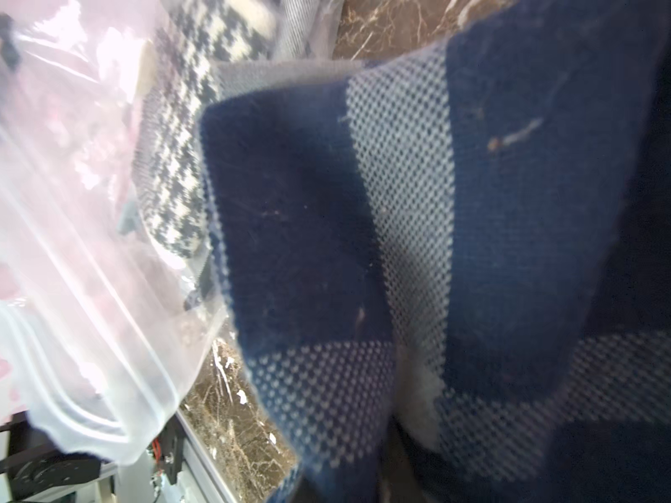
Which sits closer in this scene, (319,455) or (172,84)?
(319,455)

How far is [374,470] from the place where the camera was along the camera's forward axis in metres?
0.064

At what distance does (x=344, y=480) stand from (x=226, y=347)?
270 millimetres

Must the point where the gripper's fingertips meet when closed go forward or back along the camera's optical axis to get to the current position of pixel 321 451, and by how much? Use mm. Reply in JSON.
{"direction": "back", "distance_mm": 36}

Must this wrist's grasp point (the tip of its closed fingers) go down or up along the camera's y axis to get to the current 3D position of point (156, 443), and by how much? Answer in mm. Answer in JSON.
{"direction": "down", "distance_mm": 202}

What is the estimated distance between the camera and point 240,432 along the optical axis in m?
0.281

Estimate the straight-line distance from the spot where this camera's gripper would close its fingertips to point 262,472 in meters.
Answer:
0.223

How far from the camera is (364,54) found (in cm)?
17.6

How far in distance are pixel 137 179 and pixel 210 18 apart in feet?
0.456

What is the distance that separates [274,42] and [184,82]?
0.071 m

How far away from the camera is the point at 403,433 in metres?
0.075

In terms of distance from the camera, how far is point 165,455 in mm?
396

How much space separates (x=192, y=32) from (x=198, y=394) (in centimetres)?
34.6

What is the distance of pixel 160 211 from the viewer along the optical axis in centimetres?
24.5

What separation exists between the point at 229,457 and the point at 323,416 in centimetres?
31.2

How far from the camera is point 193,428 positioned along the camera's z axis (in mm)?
365

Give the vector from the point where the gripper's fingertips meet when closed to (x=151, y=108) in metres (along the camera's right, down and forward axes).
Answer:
(-0.153, -0.158, 0.142)

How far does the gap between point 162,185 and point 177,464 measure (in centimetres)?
34.7

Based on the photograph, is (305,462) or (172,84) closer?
(305,462)

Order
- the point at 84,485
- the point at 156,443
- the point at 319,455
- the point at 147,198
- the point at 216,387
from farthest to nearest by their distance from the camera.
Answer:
the point at 156,443, the point at 84,485, the point at 216,387, the point at 147,198, the point at 319,455

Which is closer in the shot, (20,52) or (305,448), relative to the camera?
(305,448)

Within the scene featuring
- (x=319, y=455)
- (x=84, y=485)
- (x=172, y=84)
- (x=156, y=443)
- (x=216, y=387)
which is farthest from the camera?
(x=156, y=443)

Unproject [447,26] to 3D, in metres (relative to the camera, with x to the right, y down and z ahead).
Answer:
(0.056, -0.105, 0.137)

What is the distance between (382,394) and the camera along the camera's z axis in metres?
0.067

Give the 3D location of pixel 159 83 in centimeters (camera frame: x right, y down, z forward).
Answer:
(-13.5, -12.1, 22.7)

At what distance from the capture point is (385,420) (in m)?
0.069

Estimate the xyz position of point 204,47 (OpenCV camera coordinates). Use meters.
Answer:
(-0.089, -0.131, 0.200)
